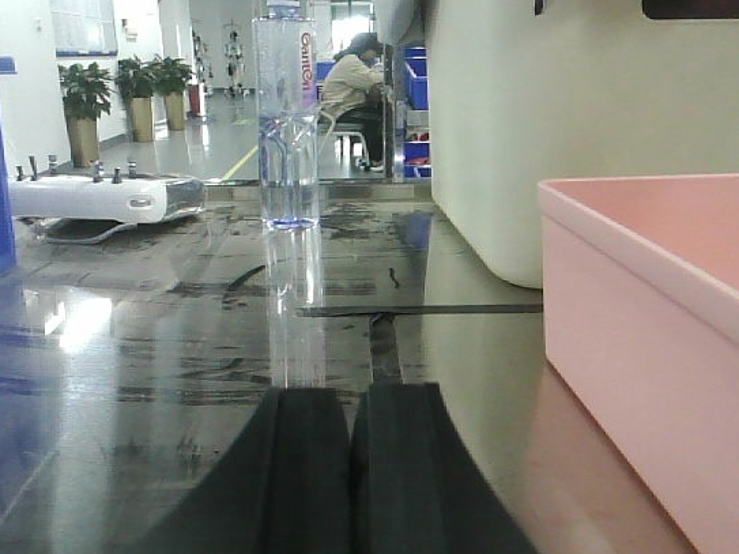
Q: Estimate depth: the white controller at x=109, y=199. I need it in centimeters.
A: 60.2 cm
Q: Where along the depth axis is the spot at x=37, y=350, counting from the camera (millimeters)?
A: 390 mm
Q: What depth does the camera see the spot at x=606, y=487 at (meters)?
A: 0.276 m
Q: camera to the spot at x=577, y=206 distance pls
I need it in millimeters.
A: 313 mm
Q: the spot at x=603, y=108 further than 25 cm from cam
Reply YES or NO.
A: YES
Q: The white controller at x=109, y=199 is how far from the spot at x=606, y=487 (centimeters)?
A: 48.9 cm
